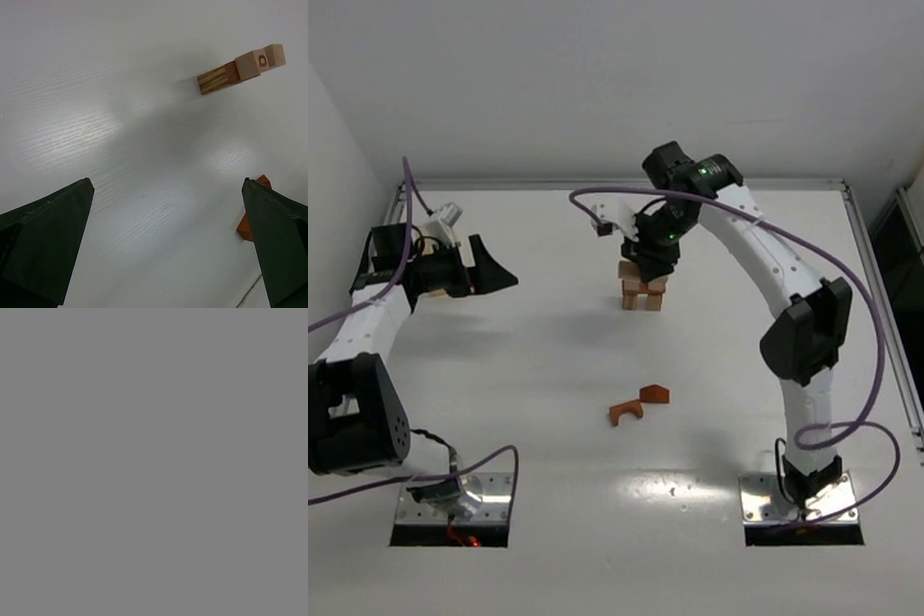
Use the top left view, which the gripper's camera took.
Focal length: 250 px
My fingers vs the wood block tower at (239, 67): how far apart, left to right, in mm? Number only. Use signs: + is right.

92

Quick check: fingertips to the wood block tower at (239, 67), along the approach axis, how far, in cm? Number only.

22.2

